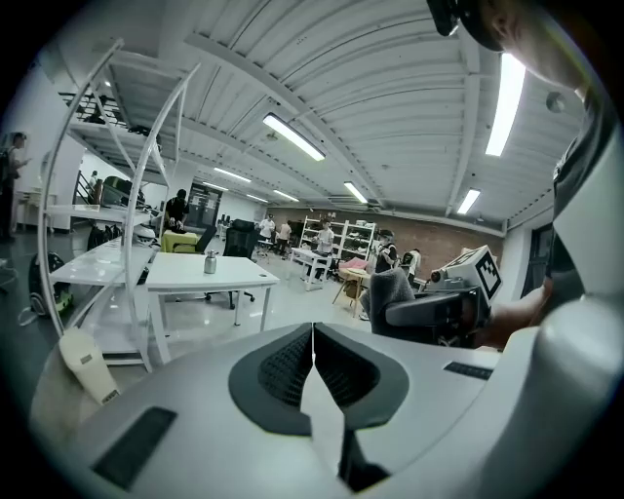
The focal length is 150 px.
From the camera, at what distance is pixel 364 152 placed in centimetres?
241.2

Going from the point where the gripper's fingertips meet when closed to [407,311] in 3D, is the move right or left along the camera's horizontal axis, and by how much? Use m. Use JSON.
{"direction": "right", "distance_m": 0.098}

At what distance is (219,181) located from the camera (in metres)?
5.08

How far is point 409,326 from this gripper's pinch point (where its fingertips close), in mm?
117

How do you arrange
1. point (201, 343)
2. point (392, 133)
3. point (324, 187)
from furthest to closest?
point (324, 187) → point (392, 133) → point (201, 343)

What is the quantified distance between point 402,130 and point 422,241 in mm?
3420

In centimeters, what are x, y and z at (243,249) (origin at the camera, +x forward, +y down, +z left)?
(214.0, -1.6, 103.6)

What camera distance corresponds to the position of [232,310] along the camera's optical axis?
5.570 feet

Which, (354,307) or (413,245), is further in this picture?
(413,245)

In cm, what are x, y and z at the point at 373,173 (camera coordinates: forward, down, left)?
(305.6, -179.7, -145.8)

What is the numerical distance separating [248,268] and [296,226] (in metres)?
4.60

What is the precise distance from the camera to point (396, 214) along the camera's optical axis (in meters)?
4.19

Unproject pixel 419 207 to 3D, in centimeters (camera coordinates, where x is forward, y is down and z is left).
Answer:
(394.9, -139.1, -342.4)

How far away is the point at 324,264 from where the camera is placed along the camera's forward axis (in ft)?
11.25

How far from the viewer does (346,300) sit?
300.0cm

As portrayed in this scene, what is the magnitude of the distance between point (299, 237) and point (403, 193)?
12.200 ft

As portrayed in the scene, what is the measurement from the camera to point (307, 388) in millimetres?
984

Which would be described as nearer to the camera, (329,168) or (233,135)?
(233,135)

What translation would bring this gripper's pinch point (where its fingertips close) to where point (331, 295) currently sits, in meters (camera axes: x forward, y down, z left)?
(3.000, 0.920, -0.423)

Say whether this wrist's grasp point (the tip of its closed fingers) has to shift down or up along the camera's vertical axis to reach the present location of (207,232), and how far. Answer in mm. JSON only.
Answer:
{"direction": "up", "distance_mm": 316}

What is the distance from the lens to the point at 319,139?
2.32 meters

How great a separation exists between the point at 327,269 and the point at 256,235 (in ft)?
6.08

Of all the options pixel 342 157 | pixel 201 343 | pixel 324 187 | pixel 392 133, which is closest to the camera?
pixel 201 343

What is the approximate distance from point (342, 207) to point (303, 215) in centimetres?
151.7

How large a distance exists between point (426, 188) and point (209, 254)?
4227mm

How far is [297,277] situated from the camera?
12.864ft
